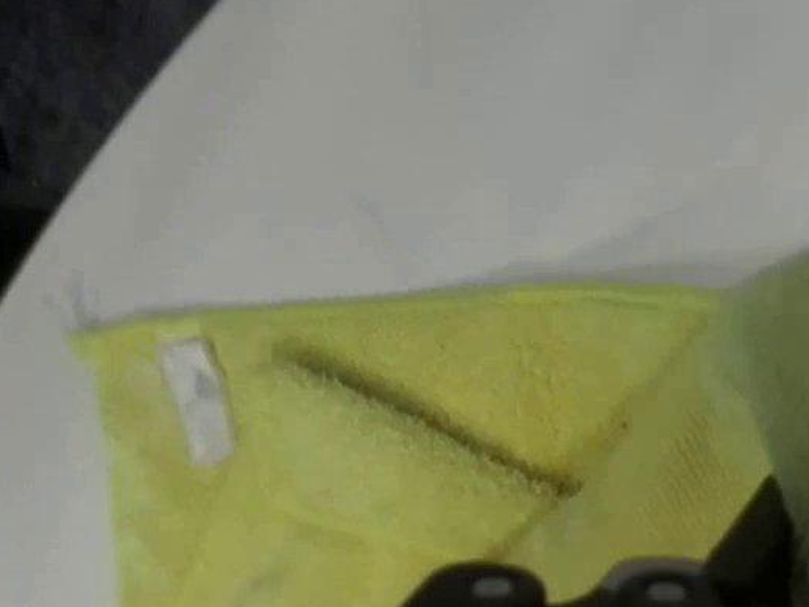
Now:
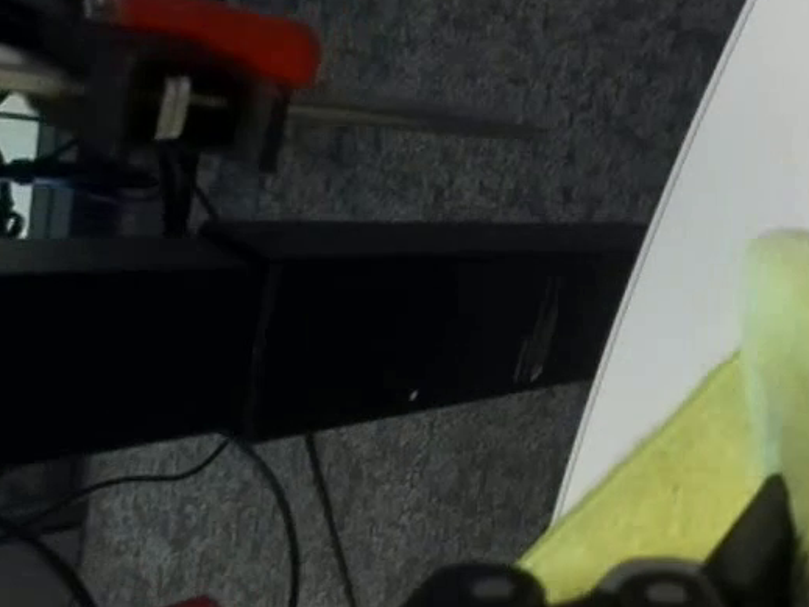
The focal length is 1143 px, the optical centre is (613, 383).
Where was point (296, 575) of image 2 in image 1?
out of view
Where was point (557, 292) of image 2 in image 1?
hidden
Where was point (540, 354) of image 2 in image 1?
hidden
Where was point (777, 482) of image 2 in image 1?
on the gripper
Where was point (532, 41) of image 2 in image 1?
out of view
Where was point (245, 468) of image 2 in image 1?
out of view
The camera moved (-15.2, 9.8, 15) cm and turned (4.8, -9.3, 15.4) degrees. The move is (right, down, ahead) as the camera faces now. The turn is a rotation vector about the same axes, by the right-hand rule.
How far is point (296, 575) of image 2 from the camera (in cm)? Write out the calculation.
Match in image 1: out of view, so can't triangulate
Depth ≈ 143.8 cm
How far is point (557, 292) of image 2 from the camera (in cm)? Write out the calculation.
Match in image 1: hidden, so can't triangulate
Depth ≈ 60.7 cm
